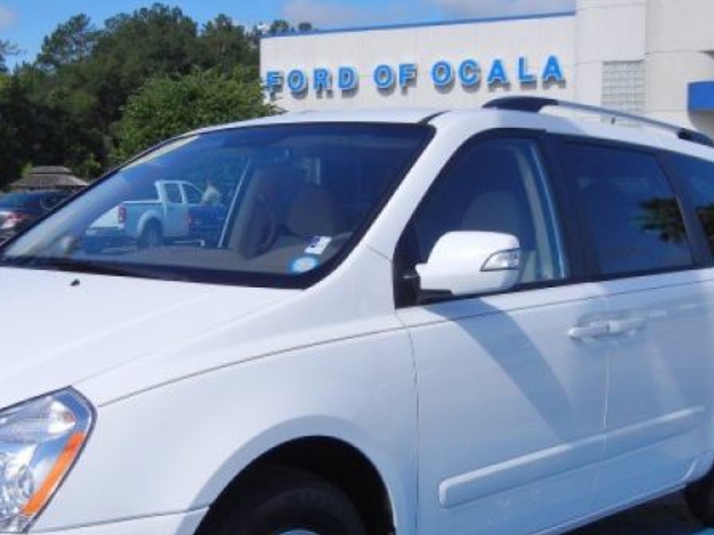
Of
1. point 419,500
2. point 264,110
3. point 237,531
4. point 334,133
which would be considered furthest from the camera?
point 264,110

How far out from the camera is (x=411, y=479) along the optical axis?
3.57 metres

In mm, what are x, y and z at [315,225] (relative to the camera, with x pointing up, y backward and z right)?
(135, -3859, -137)

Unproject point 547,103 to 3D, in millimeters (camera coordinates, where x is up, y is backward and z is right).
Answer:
(635, -4650, 731)

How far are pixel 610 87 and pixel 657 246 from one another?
1242 inches

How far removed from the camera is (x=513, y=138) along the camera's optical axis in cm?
437

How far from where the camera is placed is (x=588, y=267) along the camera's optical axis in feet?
14.8

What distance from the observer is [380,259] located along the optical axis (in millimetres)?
3648

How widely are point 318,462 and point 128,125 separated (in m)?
30.3

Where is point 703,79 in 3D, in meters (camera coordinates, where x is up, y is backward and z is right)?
(5.06, -32.69, 9.29)

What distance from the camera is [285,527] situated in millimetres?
3184

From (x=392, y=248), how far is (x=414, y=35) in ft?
119

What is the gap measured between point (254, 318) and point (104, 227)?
1.27 metres

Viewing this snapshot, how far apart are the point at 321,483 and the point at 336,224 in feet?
2.94

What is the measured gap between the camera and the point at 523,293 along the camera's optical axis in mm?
4144

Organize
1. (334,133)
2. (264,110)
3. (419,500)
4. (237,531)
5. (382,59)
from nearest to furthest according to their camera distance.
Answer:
(237,531), (419,500), (334,133), (264,110), (382,59)

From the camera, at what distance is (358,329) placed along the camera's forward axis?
347 cm

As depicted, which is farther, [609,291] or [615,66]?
[615,66]

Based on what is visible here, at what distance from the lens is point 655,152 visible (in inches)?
207

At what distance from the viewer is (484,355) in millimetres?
3846

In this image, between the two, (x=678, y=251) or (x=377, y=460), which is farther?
(x=678, y=251)

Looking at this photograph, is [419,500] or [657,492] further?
[657,492]

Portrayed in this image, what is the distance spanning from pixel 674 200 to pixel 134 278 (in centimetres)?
264
